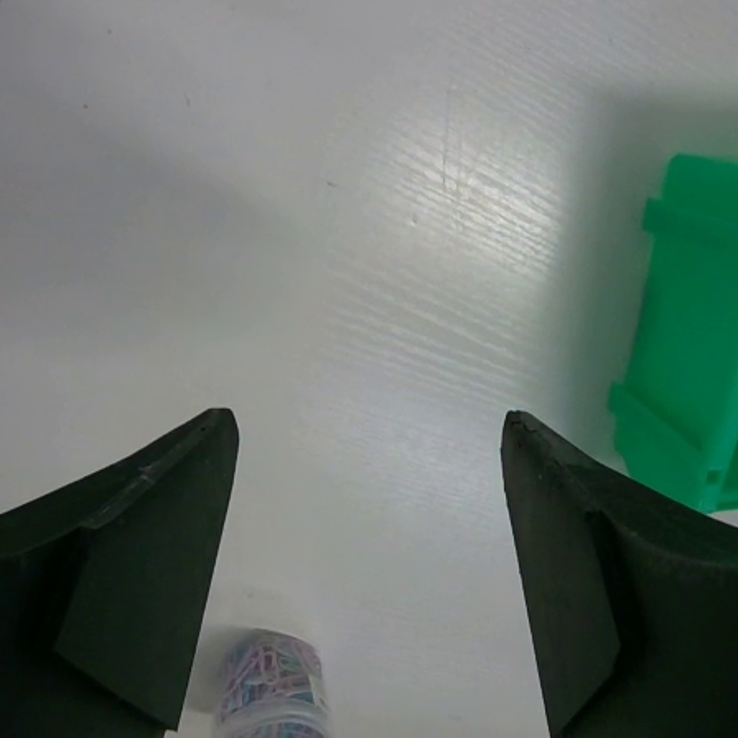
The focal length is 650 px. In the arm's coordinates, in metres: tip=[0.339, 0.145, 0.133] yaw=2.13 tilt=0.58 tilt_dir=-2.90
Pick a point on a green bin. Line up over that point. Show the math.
Green bin: at (689, 404)
Spot straight below the gripper: (316, 292)
Offset right in the image ≈ 0.142 m
Offset up in the image ≈ -0.041 m
Image right, in the arm's axes = (cos(yaw), sin(yaw)) = (cos(2.13), sin(2.13)) = (-0.531, 0.848)
Image up, in the arm's axes = (-sin(yaw), cos(yaw)) = (-0.848, -0.531)
Move = offset right * image right + offset up * image up = 0.142 * (-0.531, 0.848) + (-0.041) * (-0.848, -0.531) = (-0.041, 0.142) m
New position = tip + move = (0.339, 0.145) + (-0.041, 0.142) = (0.298, 0.287) m
Length of the move = sqrt((-0.041)^2 + 0.142^2) = 0.148 m
Lined up before the move (within 0.02 m)? 0.148 >= 0.02, so no
